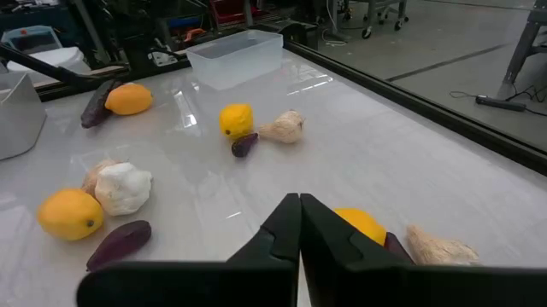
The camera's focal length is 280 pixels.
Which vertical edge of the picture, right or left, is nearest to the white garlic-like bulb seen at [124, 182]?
left

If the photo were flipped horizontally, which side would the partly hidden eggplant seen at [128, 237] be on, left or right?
right

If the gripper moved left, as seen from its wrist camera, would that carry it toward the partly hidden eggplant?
yes

